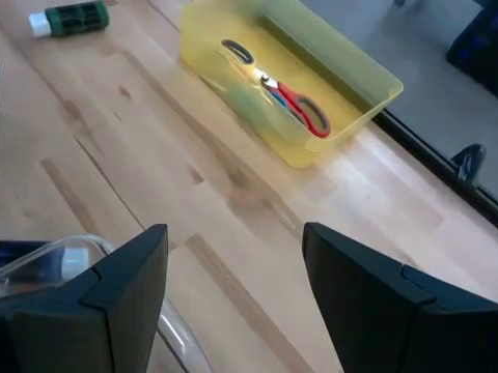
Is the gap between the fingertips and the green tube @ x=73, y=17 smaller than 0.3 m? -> no
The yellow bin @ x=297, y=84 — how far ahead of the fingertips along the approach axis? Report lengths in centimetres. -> 41.7 cm
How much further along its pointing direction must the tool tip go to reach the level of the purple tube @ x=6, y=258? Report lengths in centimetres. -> 12.7 cm
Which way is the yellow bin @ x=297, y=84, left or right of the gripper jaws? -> right
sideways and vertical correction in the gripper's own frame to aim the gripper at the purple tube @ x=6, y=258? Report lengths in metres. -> 0.169 m left / 0.088 m down
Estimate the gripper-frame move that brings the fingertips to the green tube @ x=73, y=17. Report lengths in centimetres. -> 18.9 cm left / 10.8 cm up / 38.3 cm forward
